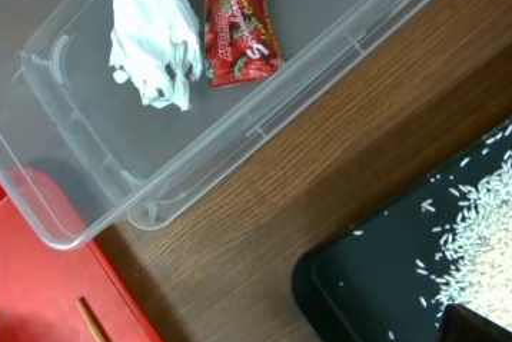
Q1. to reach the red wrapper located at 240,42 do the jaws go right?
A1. yes

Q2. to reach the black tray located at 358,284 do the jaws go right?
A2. yes

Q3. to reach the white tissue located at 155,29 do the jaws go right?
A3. no

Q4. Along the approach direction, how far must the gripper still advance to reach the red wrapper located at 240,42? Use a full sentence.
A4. The approach depth from the fingertips to the red wrapper located at 240,42 is about 23.4 centimetres.

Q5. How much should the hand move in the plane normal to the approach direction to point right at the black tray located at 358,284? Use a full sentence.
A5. In the gripper frame, pointing the fingers straight at the black tray located at 358,284 calls for a shift of 9.5 centimetres right and 13.4 centimetres down.

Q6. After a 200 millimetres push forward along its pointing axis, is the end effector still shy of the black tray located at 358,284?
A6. no

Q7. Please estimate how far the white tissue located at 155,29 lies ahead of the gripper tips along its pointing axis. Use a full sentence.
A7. The along-axis distance from the fingertips to the white tissue located at 155,29 works out to 25.2 centimetres.

